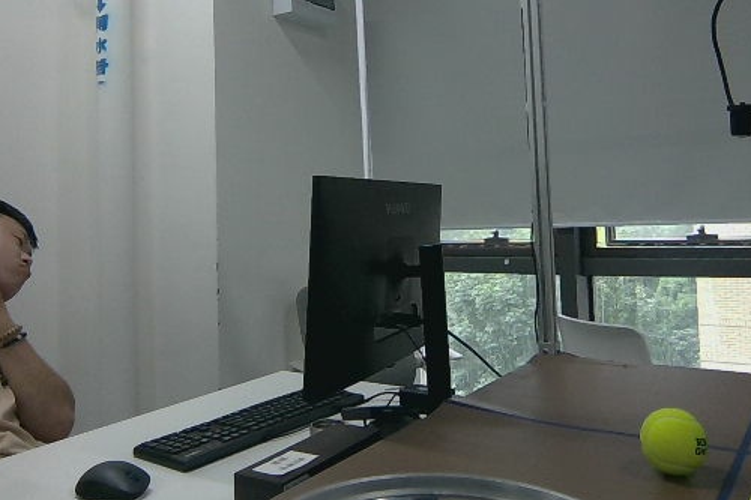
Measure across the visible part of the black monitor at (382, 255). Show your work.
Physical size ≈ 31.2 cm
Edges: (378, 371), (386, 182)
Apparent size = sqrt((386 - 378)^2 + (371 - 182)^2) = 189 px
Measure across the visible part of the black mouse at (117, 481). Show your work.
Physical size ≈ 10.0 cm
Edges: (78, 481), (149, 481)
Apparent size = 149 - 78 = 71 px
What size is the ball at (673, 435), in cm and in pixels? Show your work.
Physical size ≈ 6.7 cm
Edges: (673, 409), (673, 475)
Apparent size = 475 - 409 = 66 px
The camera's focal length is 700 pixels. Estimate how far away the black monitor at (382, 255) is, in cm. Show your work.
Depth = focal length * physical size / apparent size = 700 * 31.2 / 189 = 115.6 cm
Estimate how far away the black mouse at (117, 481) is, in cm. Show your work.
Depth = focal length * physical size / apparent size = 700 * 10.0 / 71 = 98.6 cm
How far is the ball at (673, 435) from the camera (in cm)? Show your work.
Depth = focal length * physical size / apparent size = 700 * 6.7 / 66 = 71.1 cm
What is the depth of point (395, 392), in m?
1.406
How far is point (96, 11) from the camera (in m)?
2.394
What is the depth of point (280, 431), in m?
1.244
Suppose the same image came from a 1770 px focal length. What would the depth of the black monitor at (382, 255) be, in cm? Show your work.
Depth = focal length * physical size / apparent size = 1770 * 31.2 / 189 = 292.2 cm
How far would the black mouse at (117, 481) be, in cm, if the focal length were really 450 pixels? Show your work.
Depth = focal length * physical size / apparent size = 450 * 10.0 / 71 = 63.4 cm
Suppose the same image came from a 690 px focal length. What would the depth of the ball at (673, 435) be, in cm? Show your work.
Depth = focal length * physical size / apparent size = 690 * 6.7 / 66 = 70.0 cm
